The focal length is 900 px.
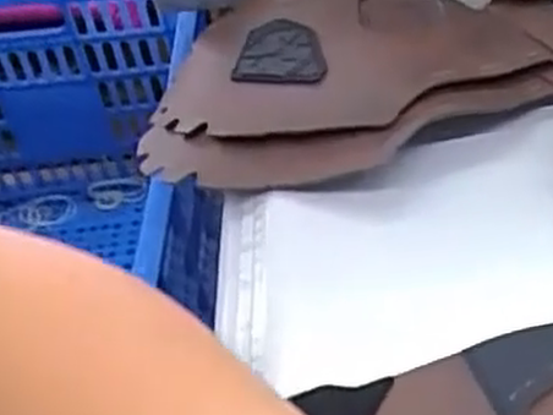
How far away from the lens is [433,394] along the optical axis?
14.67 inches

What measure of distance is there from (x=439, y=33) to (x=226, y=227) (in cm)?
16.9

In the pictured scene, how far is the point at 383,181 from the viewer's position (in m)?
0.48

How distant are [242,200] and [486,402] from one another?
0.646ft

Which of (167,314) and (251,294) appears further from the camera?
(251,294)

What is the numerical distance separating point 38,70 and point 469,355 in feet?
2.53

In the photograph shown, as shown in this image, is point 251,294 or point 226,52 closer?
point 251,294

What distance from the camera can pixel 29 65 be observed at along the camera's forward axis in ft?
3.43

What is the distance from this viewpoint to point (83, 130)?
1.10 meters

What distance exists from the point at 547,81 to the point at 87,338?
30.4 centimetres

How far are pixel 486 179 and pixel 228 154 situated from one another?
0.483 ft

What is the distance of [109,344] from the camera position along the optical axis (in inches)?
12.24

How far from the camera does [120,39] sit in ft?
3.35

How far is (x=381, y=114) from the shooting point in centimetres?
48.2

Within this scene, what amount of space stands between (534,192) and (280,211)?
0.13 meters

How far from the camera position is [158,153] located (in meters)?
0.56

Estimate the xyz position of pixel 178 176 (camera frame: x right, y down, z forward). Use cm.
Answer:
(-5.2, -1.8, 52.8)

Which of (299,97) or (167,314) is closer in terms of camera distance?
(167,314)

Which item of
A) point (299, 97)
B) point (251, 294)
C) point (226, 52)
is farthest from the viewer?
point (226, 52)

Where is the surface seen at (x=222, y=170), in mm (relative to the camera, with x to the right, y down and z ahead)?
(-28, -21, 516)

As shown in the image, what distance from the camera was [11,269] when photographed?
0.33m

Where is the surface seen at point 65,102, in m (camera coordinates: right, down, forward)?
(-0.225, -0.120, 1.077)

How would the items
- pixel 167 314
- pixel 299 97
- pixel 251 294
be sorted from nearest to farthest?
pixel 167 314, pixel 251 294, pixel 299 97
